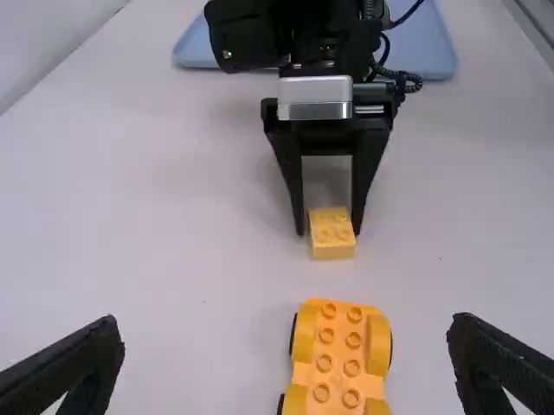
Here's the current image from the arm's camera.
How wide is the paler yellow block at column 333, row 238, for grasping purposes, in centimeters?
3.2cm
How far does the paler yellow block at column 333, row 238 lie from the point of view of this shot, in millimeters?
256mm
